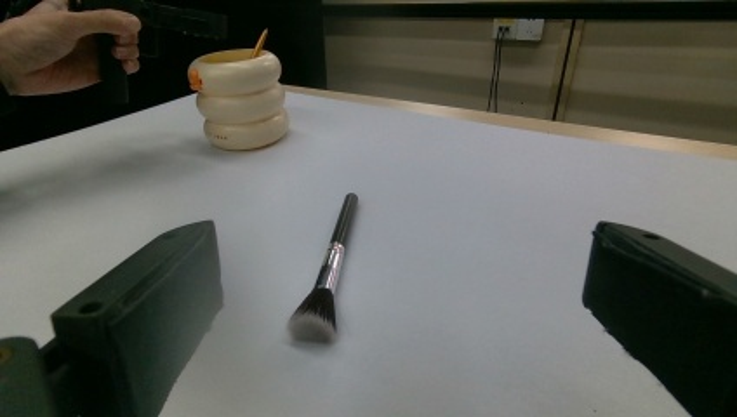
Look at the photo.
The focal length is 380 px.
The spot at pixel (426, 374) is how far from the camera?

18.8 cm.

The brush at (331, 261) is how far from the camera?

25.4 cm.

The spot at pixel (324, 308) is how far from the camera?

21.1 cm.

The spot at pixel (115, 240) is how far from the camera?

30.2 cm.

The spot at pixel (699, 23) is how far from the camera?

111.9 cm.

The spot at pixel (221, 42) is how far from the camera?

113.9 cm.

